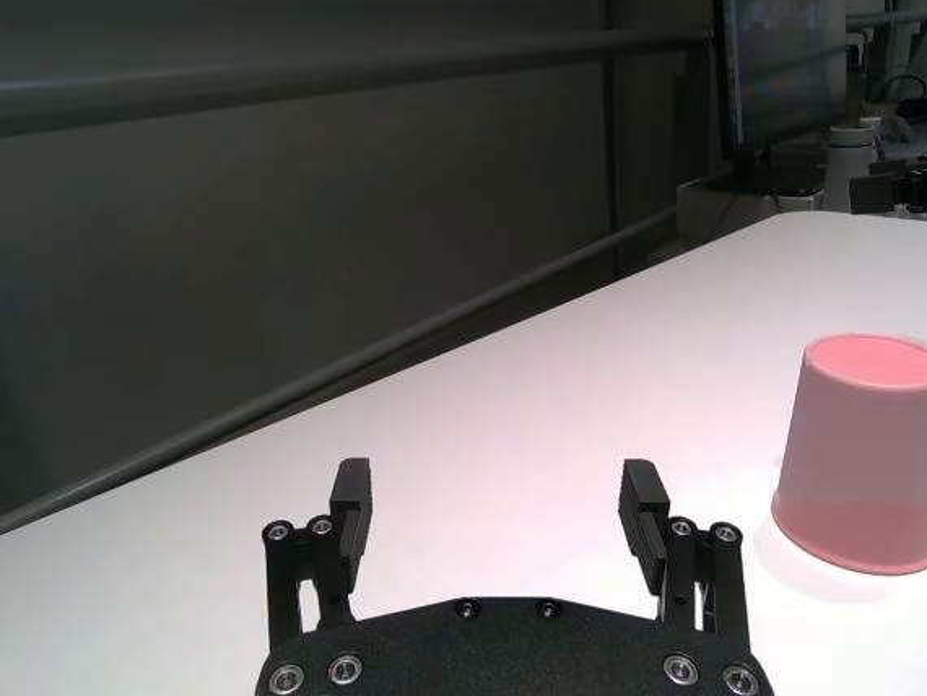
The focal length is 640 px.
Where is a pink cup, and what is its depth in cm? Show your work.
Pixel: (856, 501)
Edge pixels: (855, 570), (867, 335)
Apparent size = sqrt((867 - 855)^2 + (570 - 335)^2) = 235 px
True size ≈ 9.9 cm
Depth = focal length * true size / apparent size = 640 * 9.9 / 235 = 27.0 cm
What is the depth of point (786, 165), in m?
1.308
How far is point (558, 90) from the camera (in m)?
1.298
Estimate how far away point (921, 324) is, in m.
0.472
